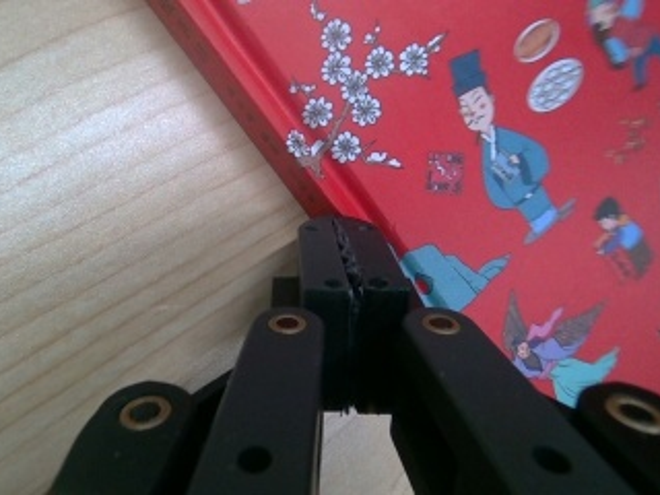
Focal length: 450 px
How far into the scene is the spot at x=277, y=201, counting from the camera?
10.8 centimeters.
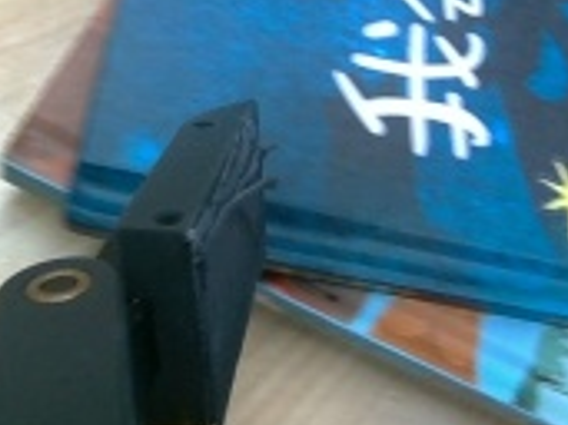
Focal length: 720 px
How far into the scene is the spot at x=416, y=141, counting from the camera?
14.5 centimeters.
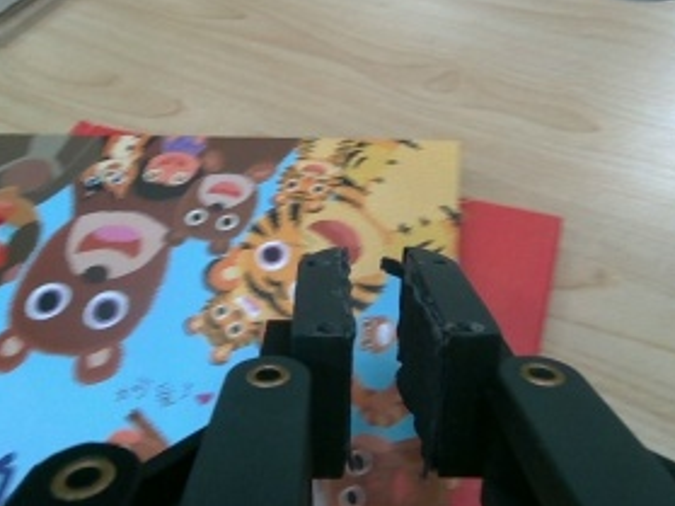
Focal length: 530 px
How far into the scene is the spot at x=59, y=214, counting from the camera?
16.0 centimeters.
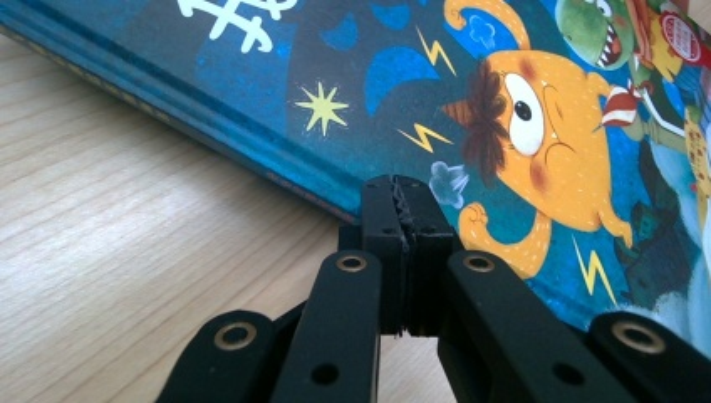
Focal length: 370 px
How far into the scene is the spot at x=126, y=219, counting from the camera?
11.0 centimeters.
